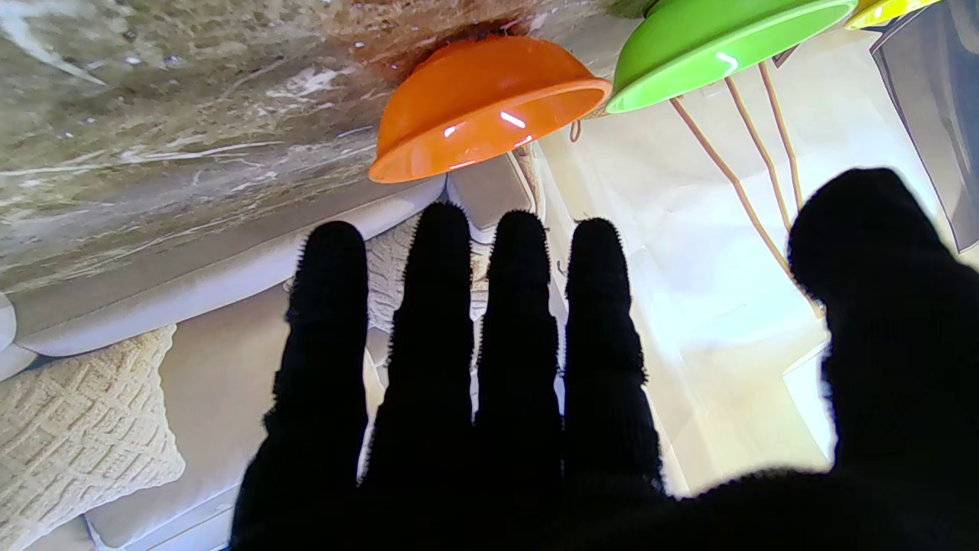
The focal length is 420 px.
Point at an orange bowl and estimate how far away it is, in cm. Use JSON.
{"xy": [498, 89], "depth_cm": 18.5}
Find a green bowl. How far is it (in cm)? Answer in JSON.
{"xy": [701, 39], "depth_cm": 21.8}
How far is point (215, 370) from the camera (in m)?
0.490
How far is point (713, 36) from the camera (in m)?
0.215
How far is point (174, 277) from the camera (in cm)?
48.3
